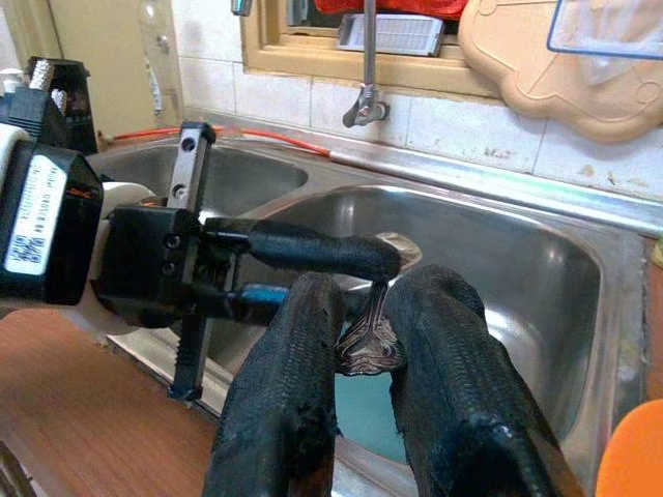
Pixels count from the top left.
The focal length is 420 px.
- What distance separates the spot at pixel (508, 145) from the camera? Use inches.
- It's about 22.0 in away.
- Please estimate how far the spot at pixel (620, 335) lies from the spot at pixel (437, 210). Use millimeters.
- roughly 269 mm
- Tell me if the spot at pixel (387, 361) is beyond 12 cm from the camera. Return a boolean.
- False
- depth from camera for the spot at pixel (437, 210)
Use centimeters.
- 54.5 cm from the camera.
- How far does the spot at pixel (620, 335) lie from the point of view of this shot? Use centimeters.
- Estimated at 31.4 cm.
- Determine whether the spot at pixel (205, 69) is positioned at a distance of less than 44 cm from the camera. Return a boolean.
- False
